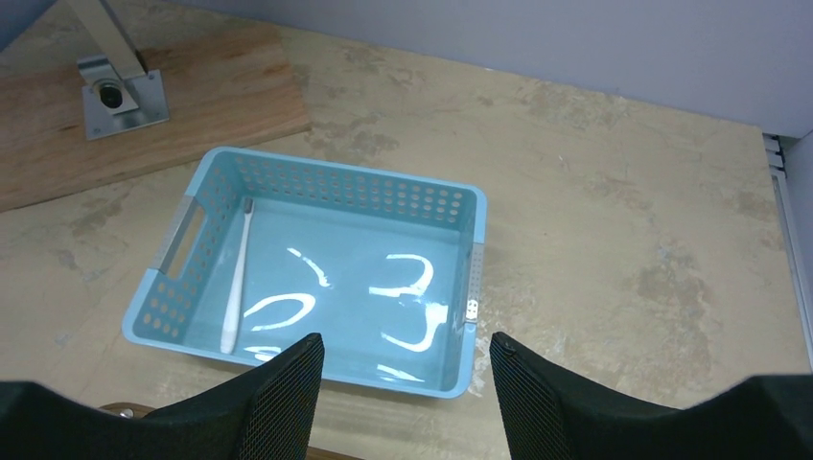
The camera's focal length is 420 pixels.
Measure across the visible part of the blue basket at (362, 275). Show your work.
Real size: about 29.3 cm
Opposite edges: (163, 243), (478, 295)
Size in pixels = sqrt((478 - 163)^2 + (295 - 243)^2) = 319 px
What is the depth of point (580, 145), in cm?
57.0
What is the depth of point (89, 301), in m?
0.44
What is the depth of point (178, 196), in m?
0.50
